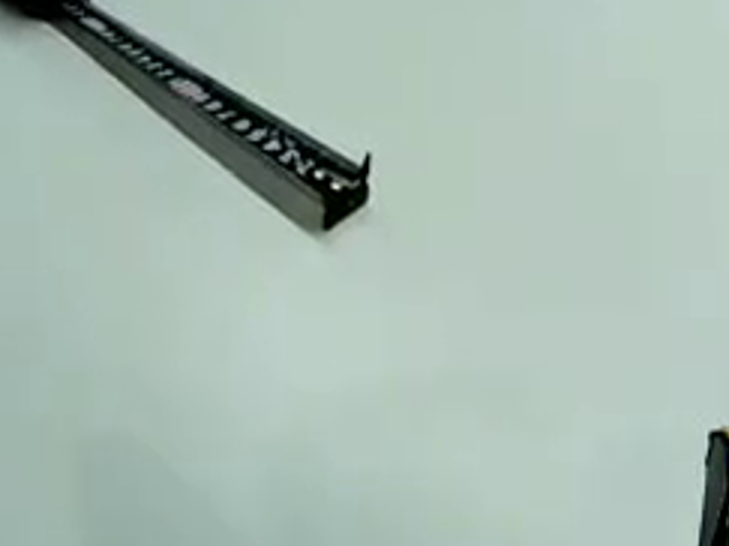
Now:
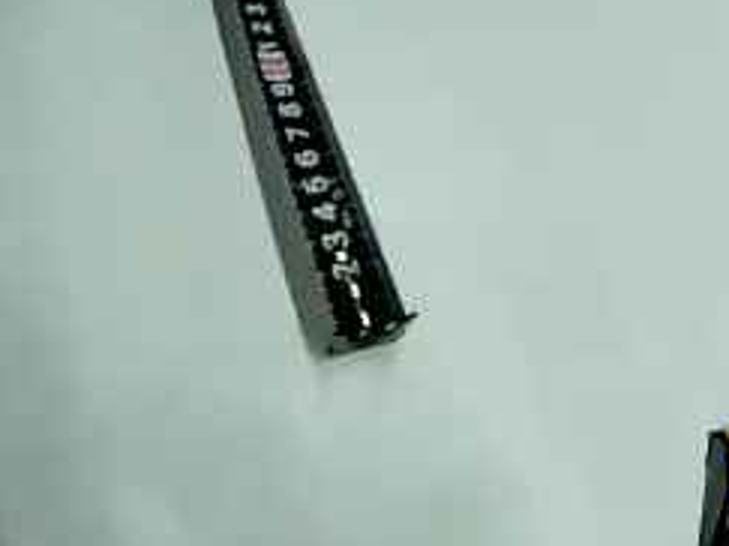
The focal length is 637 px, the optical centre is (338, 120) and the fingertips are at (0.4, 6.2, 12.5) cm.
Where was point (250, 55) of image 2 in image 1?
[166, 91]
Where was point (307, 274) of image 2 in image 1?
[279, 185]
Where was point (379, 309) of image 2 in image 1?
[343, 175]
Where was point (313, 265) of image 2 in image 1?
[281, 177]
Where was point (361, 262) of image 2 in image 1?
[314, 158]
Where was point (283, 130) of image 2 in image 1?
[216, 117]
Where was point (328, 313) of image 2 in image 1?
[310, 198]
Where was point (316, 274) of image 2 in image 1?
[287, 181]
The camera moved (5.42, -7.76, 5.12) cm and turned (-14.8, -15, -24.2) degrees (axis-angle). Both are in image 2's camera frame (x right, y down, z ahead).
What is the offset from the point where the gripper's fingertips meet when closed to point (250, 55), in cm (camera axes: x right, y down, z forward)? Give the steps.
Same point in image 1: (166, 91)
Lens distortion: small
Corrected for the turn = (166, 91) rotated by (14.8, 15, 24.2) degrees = (391, -108)
Shift in y = -108 - 55 = -163 px
Pixels from centre = -108 - 120 = -228 px
Depth = (focal length · move down - pixels from centre · move ahead) / shift = (637 · (-7.76) - (-228) · 5.12) / (-163) = (-4943.12 - (-1167.36)) / (-163) = -3775.76 / (-163) = 23.2 cm
Right of the camera = (x - centre x) · depth / focal length = (250 - 338) · 23.2 / 637 = -3.2 cm
Down from the camera = (y - centre y) · depth / focal length = (55 - 120) · 23.2 / 637 = -2.4 cm
Offset = (right, down, depth) - fingertips = (-3.2, -2.4, 23.2) - (0.4, 6.2, 12.5) = (-3.6, -8.6, 10.7) cm
Between the fingers? no
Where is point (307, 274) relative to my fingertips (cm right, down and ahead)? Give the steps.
Same point in image 1: (279, 185)
Lens distortion: small
Corrected for the turn = (279, 185) rotated by (14.8, 15, 24.2) degrees = (456, 28)
Shift in y = 28 - 274 = -246 px
Pixels from centre = 28 - 120 = -92 px
Depth = (focal length · move down - pixels from centre · move ahead) / shift = (637 · (-7.76) - (-92) · 5.12) / (-246) = (-4943.12 - (-471.04)) / (-246) = -4472.08 / (-246) = 18.2 cm
Right of the camera = (x - centre x) · depth / focal length = (307 - 338) · 18.2 / 637 = -0.9 cm
Down from the camera = (y - centre y) · depth / focal length = (274 - 120) · 18.2 / 637 = 4.4 cm
Offset = (right, down, depth) - fingertips = (-0.9, 4.4, 18.2) - (0.4, 6.2, 12.5) = (-1.3, -1.8, 5.7) cm
Between the fingers? no
